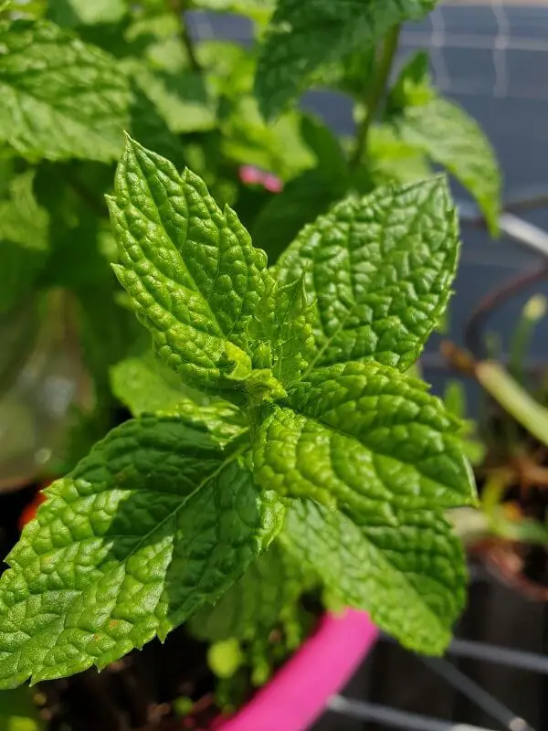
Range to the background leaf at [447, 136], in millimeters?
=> Depth: 254 mm.
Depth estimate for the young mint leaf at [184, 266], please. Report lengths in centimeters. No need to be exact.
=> The young mint leaf at [184, 266] sits about 19 cm away.
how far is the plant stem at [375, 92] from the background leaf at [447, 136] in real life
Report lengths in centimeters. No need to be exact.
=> Close to 2 cm.
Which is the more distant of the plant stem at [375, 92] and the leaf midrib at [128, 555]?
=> The farther one is the plant stem.
